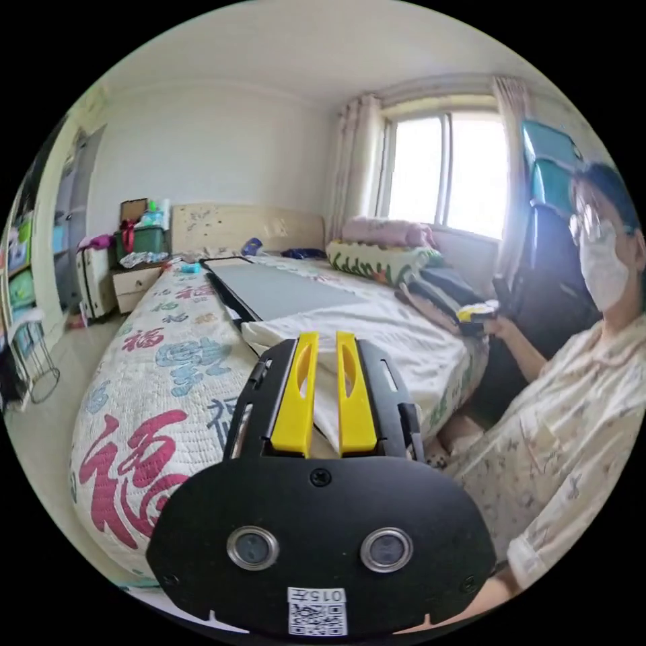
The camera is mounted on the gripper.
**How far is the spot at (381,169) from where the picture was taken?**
From the lens, the spot at (381,169) is about 2.09 m away.

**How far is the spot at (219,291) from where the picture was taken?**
From the lens, the spot at (219,291) is about 0.79 m away.

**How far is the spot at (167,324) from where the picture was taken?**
From the lens, the spot at (167,324) is about 0.47 m away.

